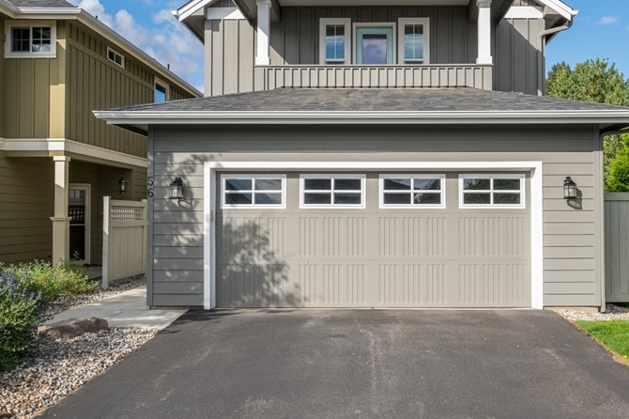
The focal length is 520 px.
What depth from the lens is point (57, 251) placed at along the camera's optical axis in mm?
12477

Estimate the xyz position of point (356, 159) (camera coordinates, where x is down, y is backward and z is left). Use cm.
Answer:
(-85, -860, -72)

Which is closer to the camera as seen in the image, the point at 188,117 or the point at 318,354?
the point at 318,354

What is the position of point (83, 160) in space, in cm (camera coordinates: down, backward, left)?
(-129, -1368, 575)

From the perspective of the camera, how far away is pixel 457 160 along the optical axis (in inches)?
329

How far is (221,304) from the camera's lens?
9103mm

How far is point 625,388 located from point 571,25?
8.85m

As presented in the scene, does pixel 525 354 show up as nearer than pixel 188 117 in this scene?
Yes

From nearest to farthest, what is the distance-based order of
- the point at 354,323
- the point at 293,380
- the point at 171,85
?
the point at 293,380 < the point at 354,323 < the point at 171,85

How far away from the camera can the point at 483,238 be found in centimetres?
844

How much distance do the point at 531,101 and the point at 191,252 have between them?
249 inches

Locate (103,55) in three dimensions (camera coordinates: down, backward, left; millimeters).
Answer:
(-4156, -14306, 5598)

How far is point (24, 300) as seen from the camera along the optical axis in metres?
6.63

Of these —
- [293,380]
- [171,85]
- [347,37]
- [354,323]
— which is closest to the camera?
[293,380]

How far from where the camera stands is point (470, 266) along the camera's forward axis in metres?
8.47

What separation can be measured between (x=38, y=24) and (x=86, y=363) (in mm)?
9246

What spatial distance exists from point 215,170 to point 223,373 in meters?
3.86

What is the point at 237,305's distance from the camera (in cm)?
906

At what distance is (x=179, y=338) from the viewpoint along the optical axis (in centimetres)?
744

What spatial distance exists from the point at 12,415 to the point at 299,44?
900cm

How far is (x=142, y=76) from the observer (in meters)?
17.1

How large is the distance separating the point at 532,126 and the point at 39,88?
35.8ft

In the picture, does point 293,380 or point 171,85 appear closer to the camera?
point 293,380
